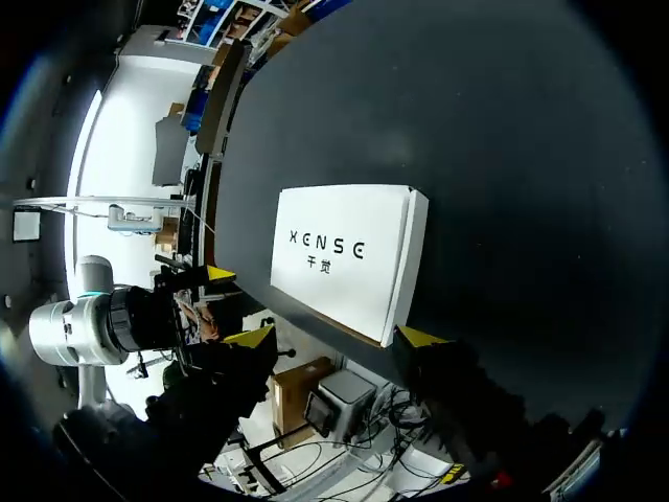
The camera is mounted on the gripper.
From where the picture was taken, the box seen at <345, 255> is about 20.4 cm away.
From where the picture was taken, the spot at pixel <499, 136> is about 13.6 cm away.
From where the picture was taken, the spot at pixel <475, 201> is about 16.0 cm away.
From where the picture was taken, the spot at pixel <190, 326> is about 122.1 cm away.
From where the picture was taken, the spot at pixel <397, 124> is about 21.0 cm away.
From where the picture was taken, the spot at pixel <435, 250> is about 18.7 cm away.
